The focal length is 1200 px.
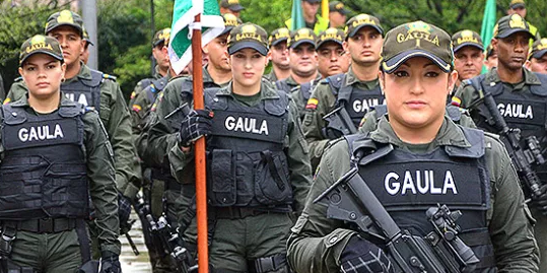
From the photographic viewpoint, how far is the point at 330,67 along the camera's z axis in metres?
10.6

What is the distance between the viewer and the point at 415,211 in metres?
4.31

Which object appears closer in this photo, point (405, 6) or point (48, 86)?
point (48, 86)

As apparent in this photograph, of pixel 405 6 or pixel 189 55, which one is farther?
pixel 405 6

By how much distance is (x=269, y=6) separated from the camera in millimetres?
21882

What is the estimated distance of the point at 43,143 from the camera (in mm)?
6950

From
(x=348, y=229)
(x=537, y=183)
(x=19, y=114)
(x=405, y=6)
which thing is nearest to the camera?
(x=348, y=229)

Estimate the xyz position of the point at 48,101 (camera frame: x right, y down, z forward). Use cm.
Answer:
(-133, -20, 708)

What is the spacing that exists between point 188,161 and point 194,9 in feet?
3.26

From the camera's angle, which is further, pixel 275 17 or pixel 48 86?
pixel 275 17

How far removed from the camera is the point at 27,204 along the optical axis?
6.88 m

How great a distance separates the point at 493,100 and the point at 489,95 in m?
0.05

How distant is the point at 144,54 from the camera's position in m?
26.0

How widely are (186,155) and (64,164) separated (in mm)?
903

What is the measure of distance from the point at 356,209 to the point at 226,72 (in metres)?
4.36

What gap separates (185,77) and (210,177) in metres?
1.30

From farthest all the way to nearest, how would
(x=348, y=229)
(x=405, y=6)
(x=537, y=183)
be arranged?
(x=405, y=6)
(x=537, y=183)
(x=348, y=229)

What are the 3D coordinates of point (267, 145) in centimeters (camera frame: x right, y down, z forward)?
(-4, 6, 752)

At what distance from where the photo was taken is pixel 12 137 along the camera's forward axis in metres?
6.91

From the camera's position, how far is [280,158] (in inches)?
296

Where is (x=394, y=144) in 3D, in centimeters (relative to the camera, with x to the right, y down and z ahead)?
(44, 3, 439)

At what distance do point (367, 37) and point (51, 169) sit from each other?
287 cm

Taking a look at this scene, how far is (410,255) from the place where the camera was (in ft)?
13.6
